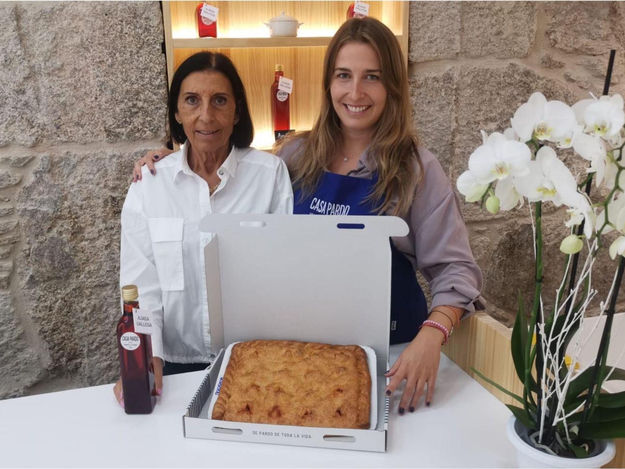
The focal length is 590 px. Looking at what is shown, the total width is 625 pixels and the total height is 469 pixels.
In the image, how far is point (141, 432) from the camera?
101 cm

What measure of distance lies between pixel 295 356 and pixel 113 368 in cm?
128

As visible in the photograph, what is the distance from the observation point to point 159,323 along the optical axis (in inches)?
51.9

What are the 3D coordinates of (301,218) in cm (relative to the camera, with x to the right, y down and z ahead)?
(-2, -3, 112)

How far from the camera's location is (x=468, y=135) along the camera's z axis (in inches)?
92.4

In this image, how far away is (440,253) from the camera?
139cm

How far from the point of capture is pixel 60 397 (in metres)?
1.12

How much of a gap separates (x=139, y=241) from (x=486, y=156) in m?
0.98

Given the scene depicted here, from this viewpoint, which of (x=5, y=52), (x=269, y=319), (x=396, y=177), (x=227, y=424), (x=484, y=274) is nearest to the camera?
(x=227, y=424)

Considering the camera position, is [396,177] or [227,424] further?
[396,177]

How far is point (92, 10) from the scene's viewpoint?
6.32 feet

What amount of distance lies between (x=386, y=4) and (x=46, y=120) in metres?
1.32

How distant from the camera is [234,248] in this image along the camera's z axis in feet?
3.74

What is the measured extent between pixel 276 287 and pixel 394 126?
62cm

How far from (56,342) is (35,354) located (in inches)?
3.2

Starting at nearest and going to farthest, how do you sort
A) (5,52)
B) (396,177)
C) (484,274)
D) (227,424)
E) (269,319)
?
(227,424) < (269,319) < (396,177) < (5,52) < (484,274)

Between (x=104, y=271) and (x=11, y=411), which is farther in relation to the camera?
(x=104, y=271)

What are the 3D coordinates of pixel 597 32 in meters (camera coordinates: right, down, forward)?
(1.14, -0.81, 2.40)

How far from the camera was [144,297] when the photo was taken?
144cm

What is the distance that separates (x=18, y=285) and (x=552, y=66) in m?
2.18

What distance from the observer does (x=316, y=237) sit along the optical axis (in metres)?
1.13

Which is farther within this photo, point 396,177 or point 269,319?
point 396,177

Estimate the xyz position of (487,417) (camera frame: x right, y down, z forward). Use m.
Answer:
(0.31, 0.33, 1.06)
